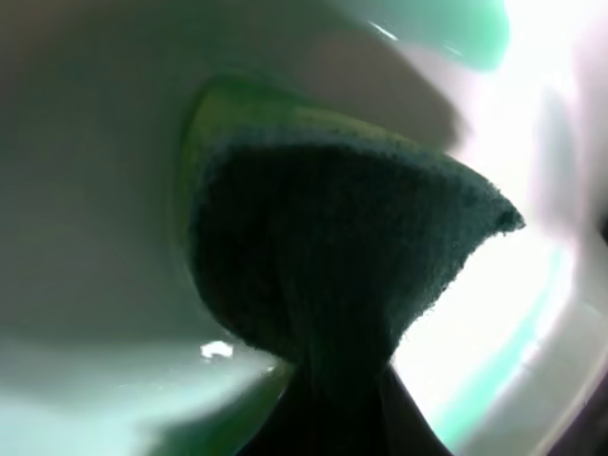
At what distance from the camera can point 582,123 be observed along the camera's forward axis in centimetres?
11.0

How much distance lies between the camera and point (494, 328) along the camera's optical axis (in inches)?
5.14

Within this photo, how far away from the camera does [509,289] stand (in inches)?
4.95

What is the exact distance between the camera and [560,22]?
9.5 centimetres

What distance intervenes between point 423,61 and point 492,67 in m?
0.019

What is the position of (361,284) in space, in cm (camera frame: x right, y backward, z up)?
(1.1, -7.9, -1.1)

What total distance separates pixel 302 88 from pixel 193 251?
0.041 meters

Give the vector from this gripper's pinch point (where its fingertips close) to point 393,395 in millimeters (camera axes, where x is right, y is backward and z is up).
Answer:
(7, 25, 5)

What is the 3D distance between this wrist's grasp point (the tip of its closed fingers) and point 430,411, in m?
0.060

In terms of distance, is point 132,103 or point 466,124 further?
point 466,124

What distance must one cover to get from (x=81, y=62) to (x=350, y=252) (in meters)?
0.055

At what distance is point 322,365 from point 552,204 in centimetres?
8.9

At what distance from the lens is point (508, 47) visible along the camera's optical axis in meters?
0.093

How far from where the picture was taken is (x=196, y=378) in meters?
0.105

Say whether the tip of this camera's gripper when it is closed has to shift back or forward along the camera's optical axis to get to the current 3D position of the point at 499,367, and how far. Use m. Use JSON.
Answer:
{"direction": "forward", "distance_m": 0.045}

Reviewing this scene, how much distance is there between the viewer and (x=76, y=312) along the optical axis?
0.087 meters

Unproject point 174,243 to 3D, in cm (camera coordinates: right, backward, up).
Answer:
(-2.7, -8.9, -0.3)

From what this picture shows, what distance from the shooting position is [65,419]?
94mm

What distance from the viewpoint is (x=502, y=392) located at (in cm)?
14.6

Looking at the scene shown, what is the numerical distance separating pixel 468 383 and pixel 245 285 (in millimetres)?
92

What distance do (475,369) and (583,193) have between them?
0.067m

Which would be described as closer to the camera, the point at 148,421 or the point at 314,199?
the point at 314,199

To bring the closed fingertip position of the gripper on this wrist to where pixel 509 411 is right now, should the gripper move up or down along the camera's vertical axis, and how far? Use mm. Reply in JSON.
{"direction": "down", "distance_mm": 37}

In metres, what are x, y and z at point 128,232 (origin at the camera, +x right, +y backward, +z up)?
(-0.034, -0.084, -0.001)
